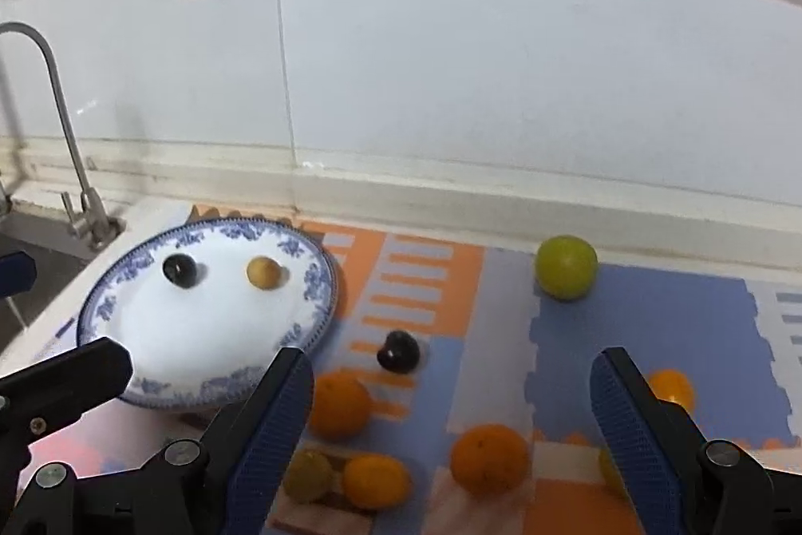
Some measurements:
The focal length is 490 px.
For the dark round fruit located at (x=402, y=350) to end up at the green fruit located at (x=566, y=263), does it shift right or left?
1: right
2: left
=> 1
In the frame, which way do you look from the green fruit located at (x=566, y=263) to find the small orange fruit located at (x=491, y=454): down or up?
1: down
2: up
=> 1
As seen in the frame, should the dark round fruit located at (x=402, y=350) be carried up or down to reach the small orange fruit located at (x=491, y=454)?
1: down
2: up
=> 1
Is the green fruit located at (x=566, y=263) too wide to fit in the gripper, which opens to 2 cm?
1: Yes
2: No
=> 1
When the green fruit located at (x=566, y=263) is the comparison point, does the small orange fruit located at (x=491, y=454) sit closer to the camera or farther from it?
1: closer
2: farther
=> 1
